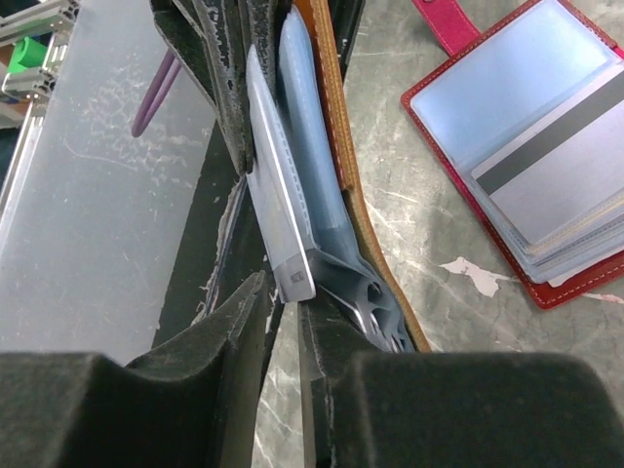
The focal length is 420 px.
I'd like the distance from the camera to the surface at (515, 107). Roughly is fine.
24 centimetres
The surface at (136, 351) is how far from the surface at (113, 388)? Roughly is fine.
38 centimetres
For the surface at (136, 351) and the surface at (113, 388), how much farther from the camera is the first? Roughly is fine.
34 centimetres
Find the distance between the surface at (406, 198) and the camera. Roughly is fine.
27 centimetres
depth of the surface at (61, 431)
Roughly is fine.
3 centimetres
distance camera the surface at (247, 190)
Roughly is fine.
35 centimetres
